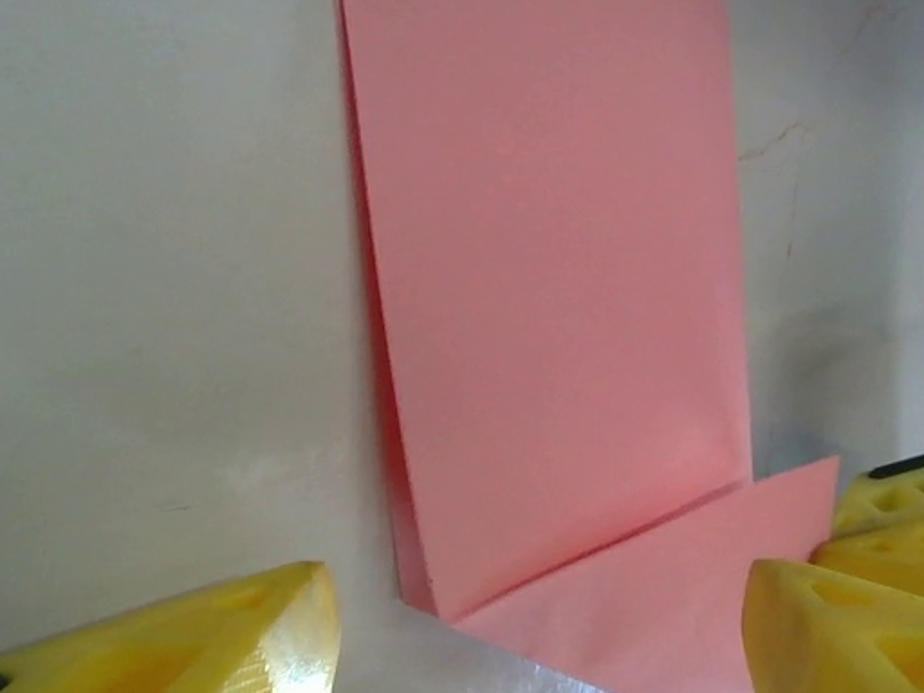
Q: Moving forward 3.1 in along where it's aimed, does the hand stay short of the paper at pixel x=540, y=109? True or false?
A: False.
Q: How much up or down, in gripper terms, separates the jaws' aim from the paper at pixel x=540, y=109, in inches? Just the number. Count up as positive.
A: +2.1
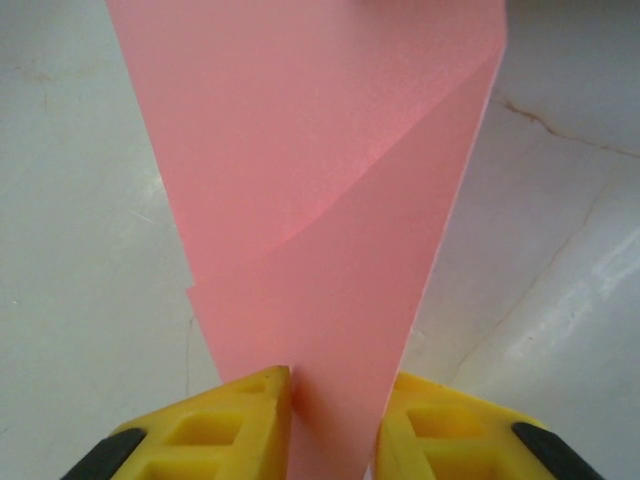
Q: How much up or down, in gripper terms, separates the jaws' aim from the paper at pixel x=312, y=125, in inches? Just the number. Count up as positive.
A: +2.2
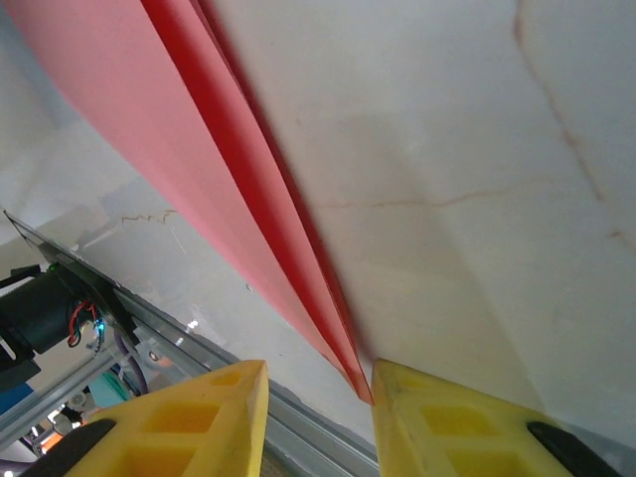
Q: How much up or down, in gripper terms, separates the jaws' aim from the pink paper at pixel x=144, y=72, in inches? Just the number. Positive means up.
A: +2.6
